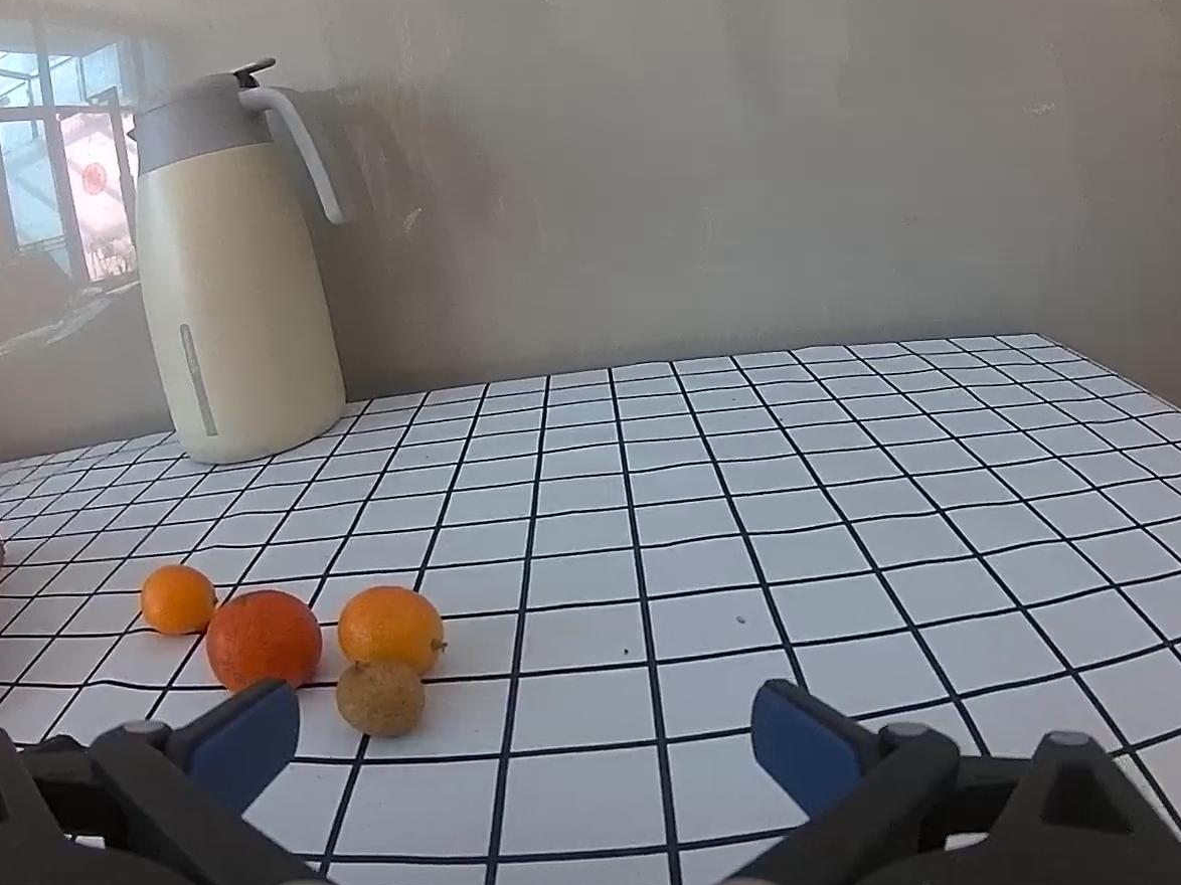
Operator: Measure the width of the small yellow-brown fruit @ column 376, row 695 from the image. Roughly is fine.
Robot: 3 centimeters
Operator: I want to know how far the orange @ column 259, row 636 is from the cream thermos jug @ column 236, row 314. Roughly is fine.
Robot: 29 centimeters
